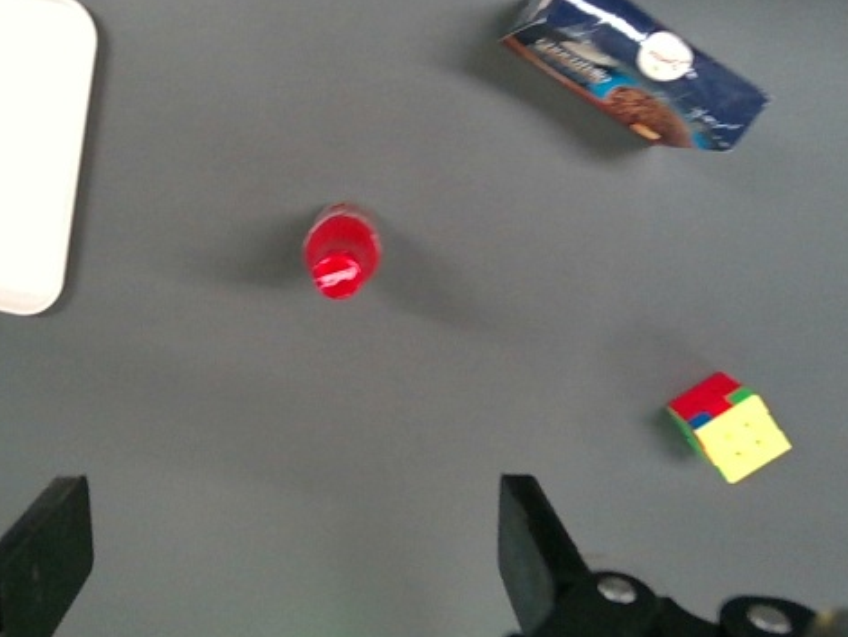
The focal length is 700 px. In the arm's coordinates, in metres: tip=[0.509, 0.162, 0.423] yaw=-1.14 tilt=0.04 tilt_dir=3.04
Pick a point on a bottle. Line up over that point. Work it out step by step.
Bottle: at (341, 248)
Spot straight below the gripper: (325, 272)
Gap right in the picture ~ 0.009 m
Gap up in the picture ~ 0.010 m
Picture right, in the arm's axes = (cos(yaw), sin(yaw)) = (cos(-1.14), sin(-1.14)) = (0.418, -0.909)
Picture up, in the arm's axes = (-sin(yaw), cos(yaw)) = (0.909, 0.418)
Move = gap right * picture right + gap up * picture up = 0.009 * (0.418, -0.909) + 0.010 * (0.909, 0.418) = (0.013, -0.004) m
New position = tip + move = (0.509, 0.162) + (0.013, -0.004) = (0.522, 0.158) m
Length of the move = sqrt(0.013**2 + (-0.004)**2) = 0.014 m
Lined up before the move (within 0.02 m)? 0.014 < 0.02, so yes
